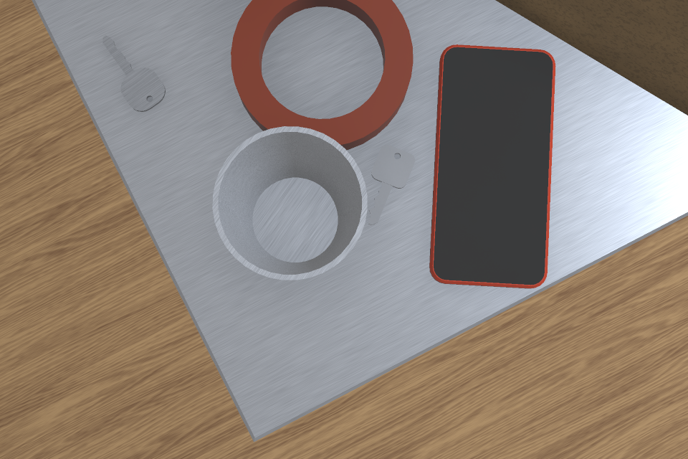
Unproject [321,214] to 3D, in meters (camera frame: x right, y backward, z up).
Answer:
(-0.014, -0.707, 0.009)

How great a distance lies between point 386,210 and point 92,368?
2.657 ft

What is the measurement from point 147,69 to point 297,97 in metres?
0.09

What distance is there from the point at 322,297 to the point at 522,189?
0.14m

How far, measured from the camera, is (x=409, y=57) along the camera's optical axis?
0.70 metres

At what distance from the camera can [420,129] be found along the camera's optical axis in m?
0.72

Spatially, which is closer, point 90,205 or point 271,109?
point 271,109

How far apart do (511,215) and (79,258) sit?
33.56 inches

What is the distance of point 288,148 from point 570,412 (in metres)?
0.88

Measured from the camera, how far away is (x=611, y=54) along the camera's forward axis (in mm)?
698

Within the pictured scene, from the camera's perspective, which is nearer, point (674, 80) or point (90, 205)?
point (674, 80)

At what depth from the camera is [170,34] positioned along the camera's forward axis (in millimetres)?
721

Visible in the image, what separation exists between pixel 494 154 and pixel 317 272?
0.512ft

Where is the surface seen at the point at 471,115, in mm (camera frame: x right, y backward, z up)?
(78, -710, 70)

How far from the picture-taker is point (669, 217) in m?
0.71

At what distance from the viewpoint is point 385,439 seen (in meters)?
1.42

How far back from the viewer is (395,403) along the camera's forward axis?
56.09 inches

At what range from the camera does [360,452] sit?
1418 mm

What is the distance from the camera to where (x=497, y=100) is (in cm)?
71.1

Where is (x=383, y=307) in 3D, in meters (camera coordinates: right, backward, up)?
(0.024, -0.706, -0.047)
